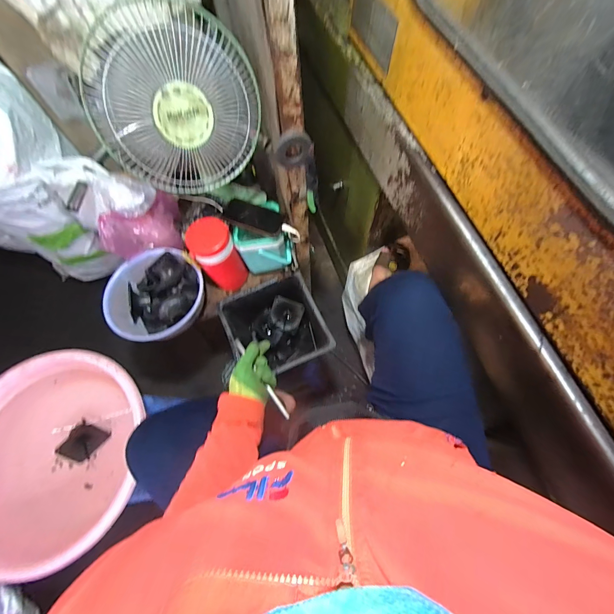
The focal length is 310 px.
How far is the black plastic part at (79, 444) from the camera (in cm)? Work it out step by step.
Edge pixels: (96, 425), (68, 460)
Physical size ≈ 10.8 cm
Apparent size = sqrt((96 - 68)^2 + (460 - 425)^2) = 45 px
Distance from the camera = focal length * physical size / apparent size = 310 * 10.8 / 45 = 74.4 cm
